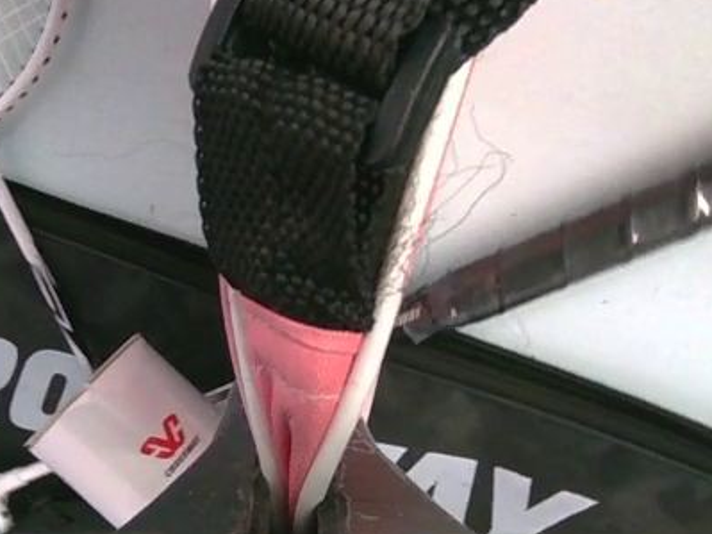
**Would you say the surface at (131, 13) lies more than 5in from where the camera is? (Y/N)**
Y

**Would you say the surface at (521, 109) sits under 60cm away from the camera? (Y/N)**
Y

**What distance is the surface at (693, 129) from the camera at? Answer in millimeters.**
About 301mm

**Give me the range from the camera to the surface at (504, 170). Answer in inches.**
About 12.5in

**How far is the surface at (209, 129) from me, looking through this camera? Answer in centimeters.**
About 8.9cm

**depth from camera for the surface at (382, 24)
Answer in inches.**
About 3.1in

